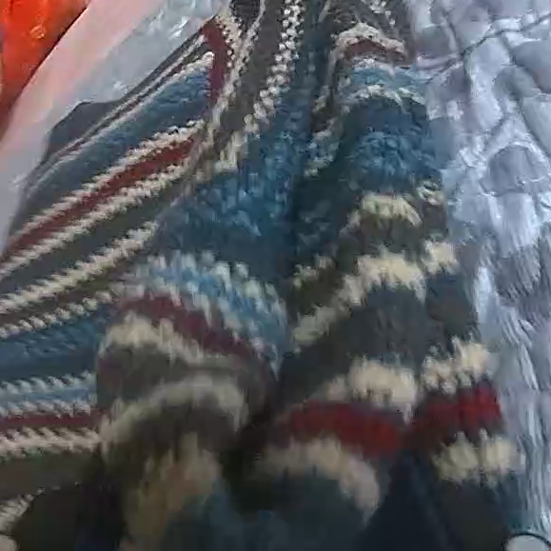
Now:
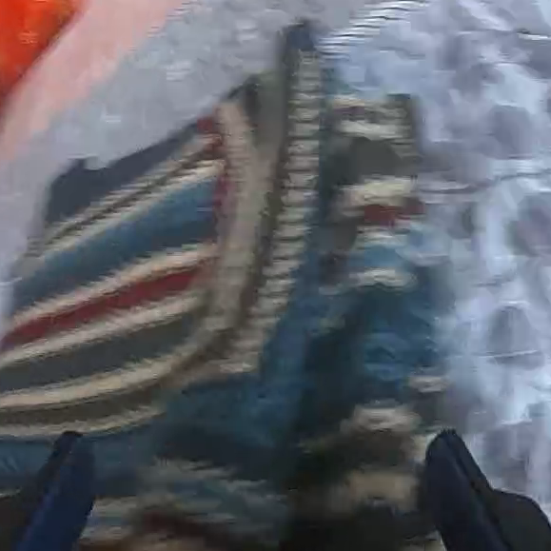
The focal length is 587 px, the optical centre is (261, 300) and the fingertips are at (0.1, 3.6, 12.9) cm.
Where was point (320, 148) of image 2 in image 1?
[307, 15]
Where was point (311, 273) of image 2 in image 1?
[301, 117]
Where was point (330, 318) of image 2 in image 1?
[324, 156]
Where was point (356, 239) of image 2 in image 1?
[344, 75]
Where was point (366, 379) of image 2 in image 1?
[365, 180]
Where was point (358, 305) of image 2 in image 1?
[351, 122]
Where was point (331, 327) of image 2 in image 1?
[325, 163]
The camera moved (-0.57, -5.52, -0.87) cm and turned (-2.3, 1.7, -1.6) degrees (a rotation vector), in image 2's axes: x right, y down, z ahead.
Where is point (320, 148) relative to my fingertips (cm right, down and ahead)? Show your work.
Same point in image 1: (307, 15)
Lens distortion: too large to triangulate
Estimated depth ≈ 22.7 cm
Right of the camera = (x − centre x) × depth / focal length = (320 − 261) × 22.7 / 587 = 2.3 cm
Down from the camera = (y − centre y) × depth / focal length = (148 − 300) × 22.7 / 587 = -5.9 cm
From the fingertips = (right, down, depth) − fingertips = (2.3, -5.9, 22.7) − (0.1, 3.6, 12.9) = (2.2, -9.5, 9.8) cm
Would closing now pinch that exact spot? no
